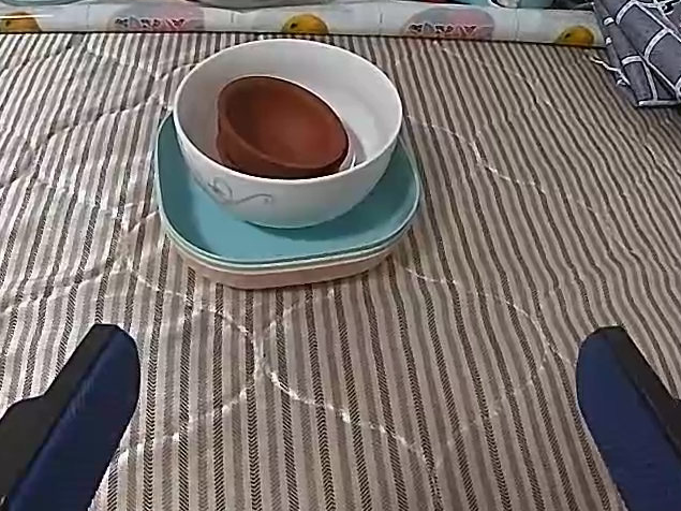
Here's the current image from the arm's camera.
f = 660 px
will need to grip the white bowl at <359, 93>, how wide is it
4.6 inches
